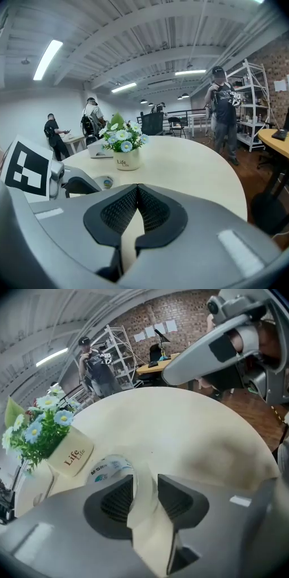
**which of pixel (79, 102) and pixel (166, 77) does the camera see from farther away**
Pixel (166, 77).

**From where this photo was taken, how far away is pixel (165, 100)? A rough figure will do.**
15 feet.

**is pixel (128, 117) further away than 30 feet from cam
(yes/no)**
No.

